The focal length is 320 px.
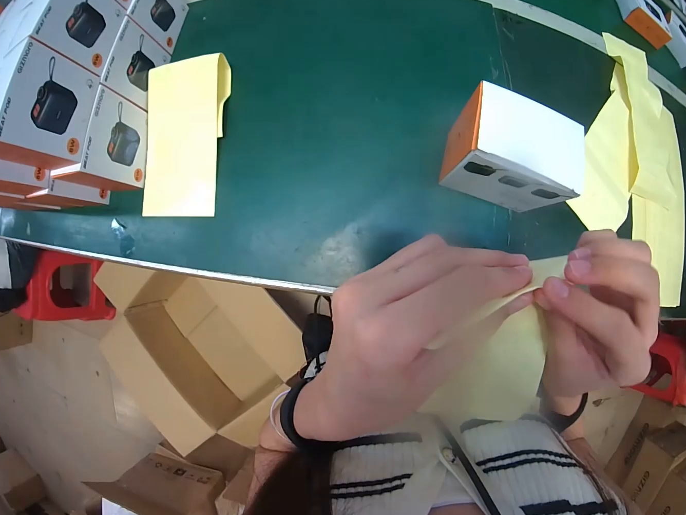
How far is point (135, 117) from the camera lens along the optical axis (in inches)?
11.31

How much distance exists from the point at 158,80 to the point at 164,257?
0.730 feet

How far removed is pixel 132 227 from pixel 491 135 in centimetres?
39.6

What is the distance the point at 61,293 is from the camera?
1116 millimetres

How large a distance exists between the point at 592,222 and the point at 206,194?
1.475 ft

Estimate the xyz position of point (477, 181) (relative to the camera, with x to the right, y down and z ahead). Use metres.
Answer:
(0.137, -0.076, 0.293)

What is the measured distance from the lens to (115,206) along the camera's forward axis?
1.093 feet

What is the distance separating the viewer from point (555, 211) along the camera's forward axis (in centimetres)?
29.7

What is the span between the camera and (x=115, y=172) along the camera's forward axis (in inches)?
10.65

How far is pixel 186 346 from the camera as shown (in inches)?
43.08

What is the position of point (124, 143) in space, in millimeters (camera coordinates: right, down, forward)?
(-244, -129, 277)

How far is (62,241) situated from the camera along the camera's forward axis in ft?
1.130

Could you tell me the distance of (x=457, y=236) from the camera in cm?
30.7

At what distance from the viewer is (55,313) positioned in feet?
2.775

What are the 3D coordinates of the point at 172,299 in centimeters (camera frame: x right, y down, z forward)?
(-66.6, 16.5, 110.2)
